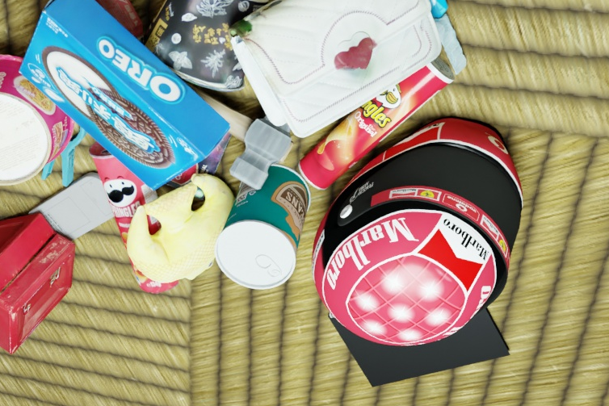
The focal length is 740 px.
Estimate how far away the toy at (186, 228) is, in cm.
101.4
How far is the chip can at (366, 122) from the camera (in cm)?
90.3
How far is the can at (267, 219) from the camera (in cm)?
95.6
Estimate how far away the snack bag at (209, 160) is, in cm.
100.5
